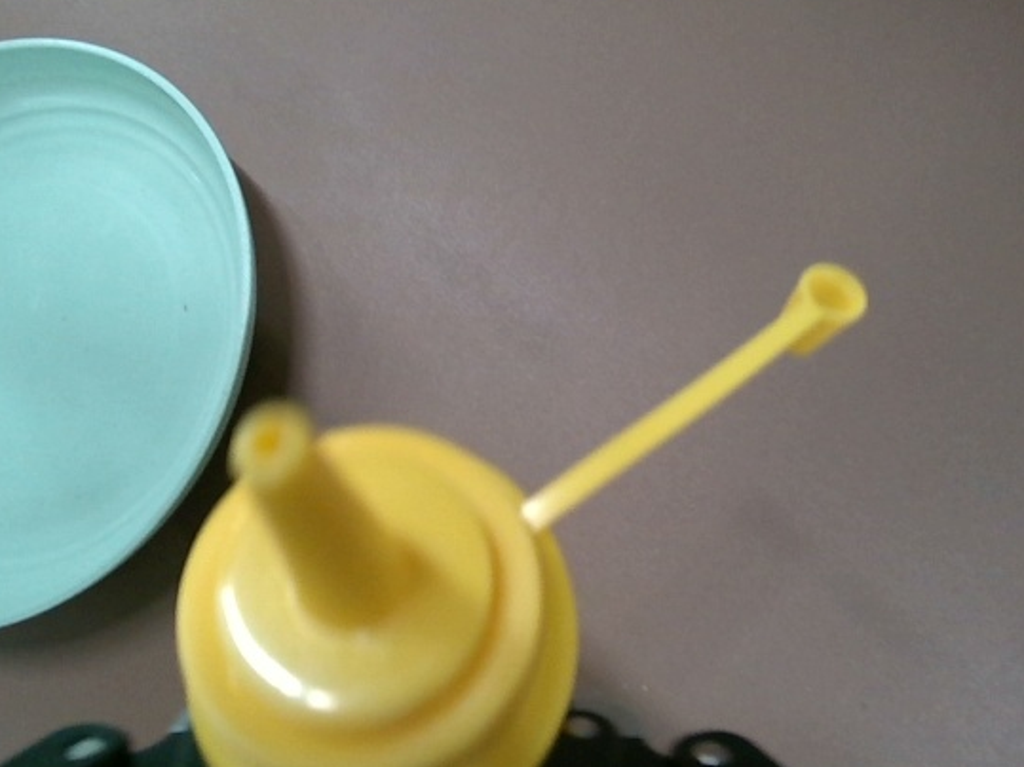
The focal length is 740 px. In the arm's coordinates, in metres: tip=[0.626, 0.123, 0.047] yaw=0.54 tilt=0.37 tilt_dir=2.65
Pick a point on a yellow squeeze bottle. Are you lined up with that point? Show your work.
Yellow squeeze bottle: at (379, 633)
Going straight down, the gripper lands at: (468, 640)
Gap right in the picture ≈ 0.016 m, ignoring height (the point only appears left of the landing spot because of the viewpoint)
Gap up in the picture ≈ 0.017 m
Picture right, in the arm's axes = (cos(yaw), sin(yaw)) = (cos(0.54), sin(0.54)) = (0.858, 0.514)
Picture up, in the arm's axes = (-sin(yaw), cos(yaw)) = (-0.514, 0.858)
Move = gap right × picture right + gap up × picture up = 0.016 × (0.858, 0.514) + 0.017 × (-0.514, 0.858) = (0.005, 0.023) m
Goal = tip + move = (0.626, 0.123) + (0.005, 0.023) = (0.631, 0.146) m
Distance to move = √(0.005² + 0.023²) = 0.024 m
Lined up (within 0.02 m)? 0.024 ≥ 0.02, so no
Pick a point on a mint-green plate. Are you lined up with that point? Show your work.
Mint-green plate: at (57, 255)
Going straight down, the gripper lands at: (468, 640)
Gap right in the picture ≈ -0.147 m
Gap up in the picture ≈ 0.130 m
Picture right, in the arm's axes = (cos(yaw), sin(yaw)) = (cos(0.54), sin(0.54)) = (0.858, 0.514)
Picture up, in the arm's axes = (-sin(yaw), cos(yaw)) = (-0.514, 0.858)
Move = gap right × picture right + gap up × picture up = -0.147 × (0.858, 0.514) + 0.130 × (-0.514, 0.858) = (-0.193, 0.036) m
Goal = tip + move = (0.626, 0.123) + (-0.193, 0.036) = (0.433, 0.159) m
Distance to move = √((-0.193)² + 0.036²) = 0.196 m
Lined up (within 0.02 m)? 0.196 ≥ 0.02, so no
